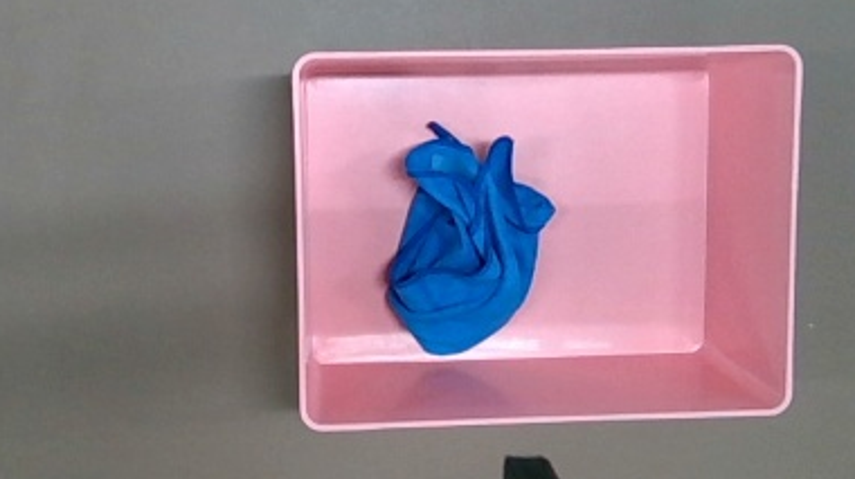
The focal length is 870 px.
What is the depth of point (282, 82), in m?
0.635
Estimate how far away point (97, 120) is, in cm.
63.4
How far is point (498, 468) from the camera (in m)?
0.665
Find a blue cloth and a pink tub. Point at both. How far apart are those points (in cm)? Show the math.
Blue cloth: at (462, 273), depth: about 61.0 cm
Pink tub: at (655, 313), depth: about 65.8 cm
Offset across the image: about 16.0 cm
Depth offset = 65.8 - 61.0 = 4.8 cm
Straight-line distance = sqrt(offset across the image^2 + depth offset^2) = sqrt(16.0^2 + 4.8^2) = 16.7 cm
